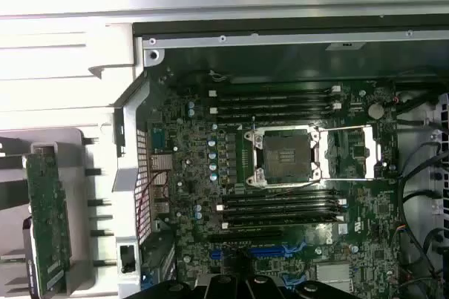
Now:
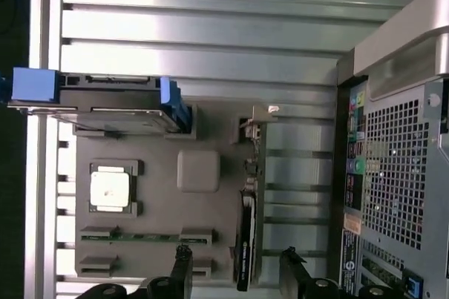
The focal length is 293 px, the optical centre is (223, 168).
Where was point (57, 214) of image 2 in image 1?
out of view
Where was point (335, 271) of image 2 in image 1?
hidden
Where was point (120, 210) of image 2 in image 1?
out of view
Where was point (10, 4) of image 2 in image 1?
out of view
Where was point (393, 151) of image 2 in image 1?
hidden
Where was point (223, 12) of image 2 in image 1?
[33, 49]
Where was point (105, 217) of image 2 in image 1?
out of view
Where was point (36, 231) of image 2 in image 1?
out of view
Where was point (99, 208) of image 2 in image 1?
out of view
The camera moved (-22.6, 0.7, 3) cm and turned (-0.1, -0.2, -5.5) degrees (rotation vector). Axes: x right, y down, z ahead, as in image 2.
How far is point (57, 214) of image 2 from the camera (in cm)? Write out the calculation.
In image 1: out of view, so can't triangulate
Depth by eye ≈ 34.5 cm
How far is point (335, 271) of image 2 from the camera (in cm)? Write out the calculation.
In image 1: hidden, so can't triangulate
Depth by eye ≈ 33.8 cm
